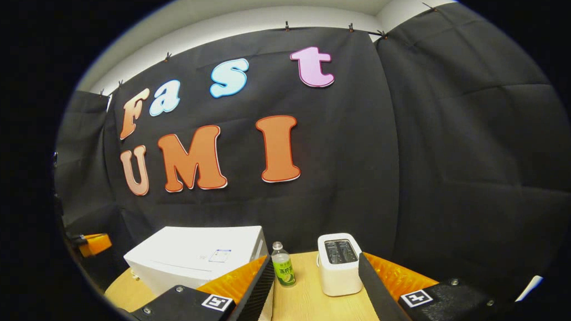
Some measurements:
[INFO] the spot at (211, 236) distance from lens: 49.8 centimetres
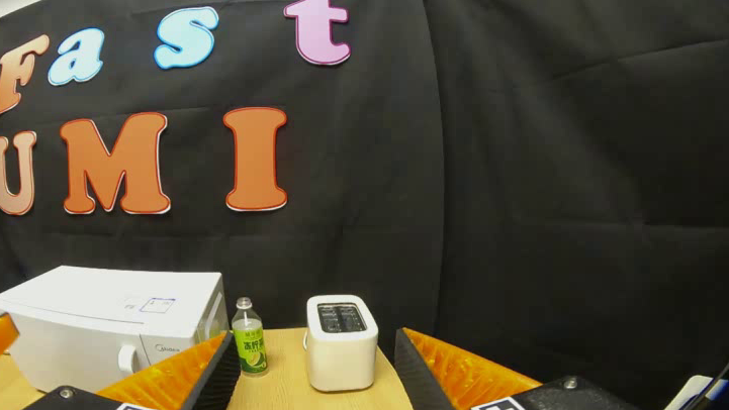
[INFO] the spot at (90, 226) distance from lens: 68.1 centimetres
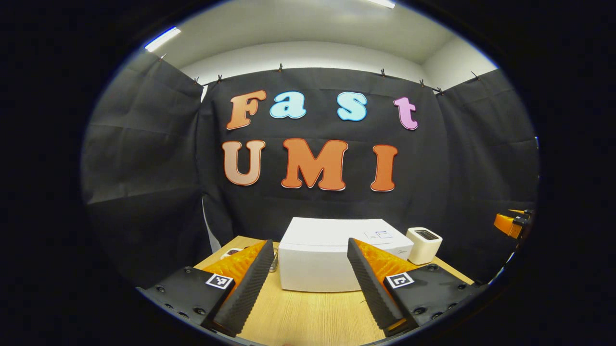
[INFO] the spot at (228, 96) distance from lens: 92.7 centimetres
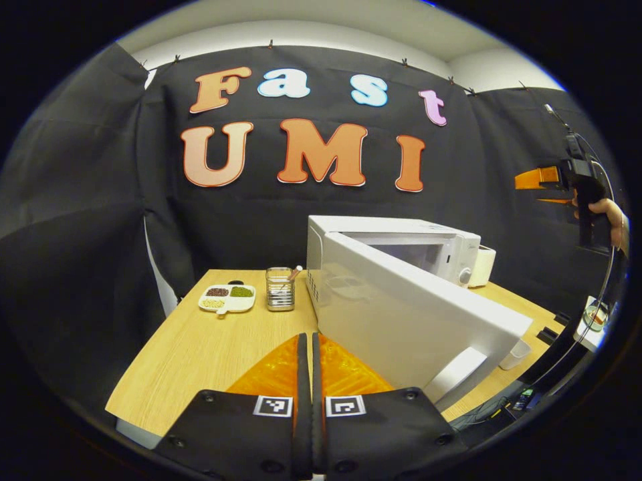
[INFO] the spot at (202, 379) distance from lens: 25.3 centimetres
